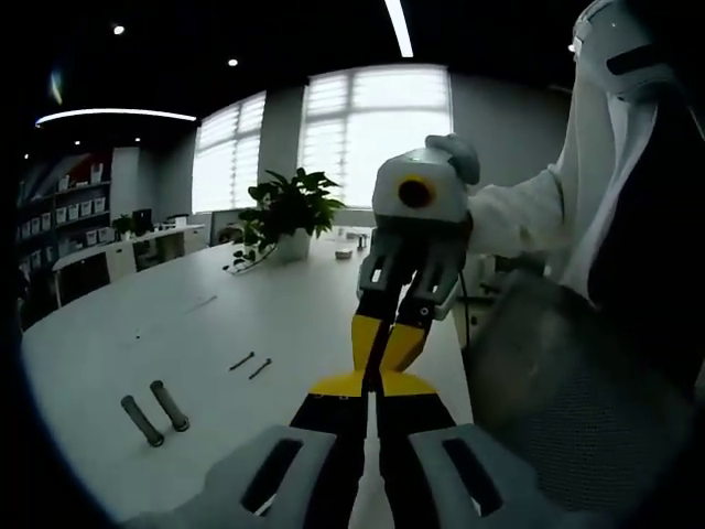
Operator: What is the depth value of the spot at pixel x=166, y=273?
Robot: 0.654m
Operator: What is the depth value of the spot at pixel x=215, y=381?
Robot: 0.249m
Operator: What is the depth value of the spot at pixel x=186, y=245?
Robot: 2.394m
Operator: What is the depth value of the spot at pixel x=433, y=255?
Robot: 0.180m
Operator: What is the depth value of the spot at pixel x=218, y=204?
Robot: 3.062m
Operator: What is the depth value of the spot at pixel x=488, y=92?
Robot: 1.835m
